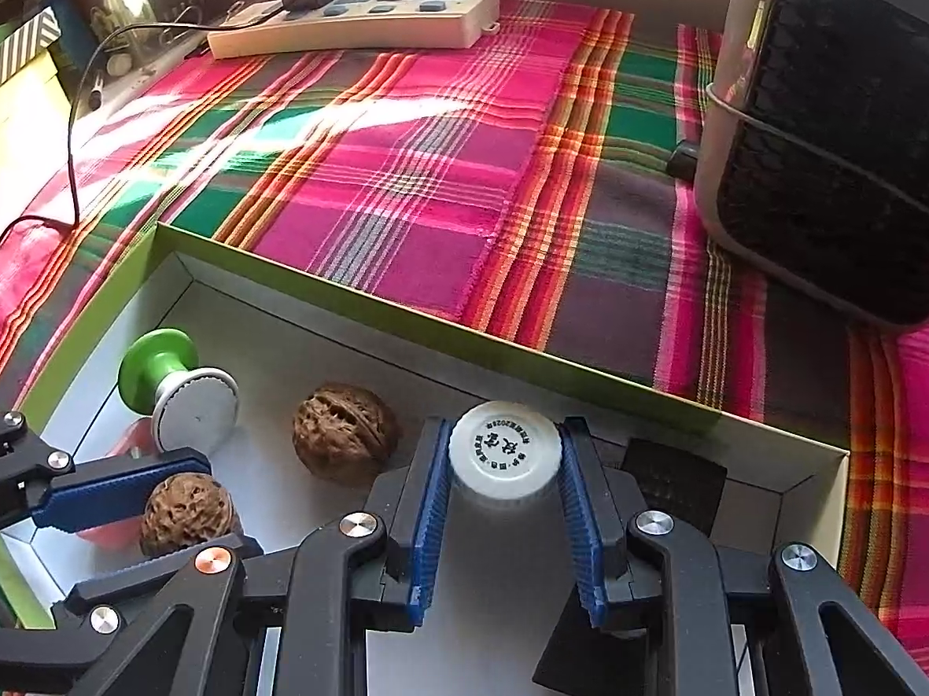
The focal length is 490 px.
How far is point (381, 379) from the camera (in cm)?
14.8
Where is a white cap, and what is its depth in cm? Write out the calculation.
Position in the image: (505, 451)
Opposite edges: (454, 430), (556, 474)
Apparent span = √((556 − 454)² + (474 − 430)²) = 111 px
Physical span ≈ 2.6 cm
Distance = focal length × physical span ÷ apparent span = 490 × 2.6 ÷ 111 = 11.5 cm
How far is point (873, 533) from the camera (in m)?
0.108
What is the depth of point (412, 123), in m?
0.235
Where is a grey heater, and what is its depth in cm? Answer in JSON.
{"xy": [872, 120], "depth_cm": 9.9}
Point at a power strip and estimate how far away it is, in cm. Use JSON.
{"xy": [362, 19], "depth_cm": 28.8}
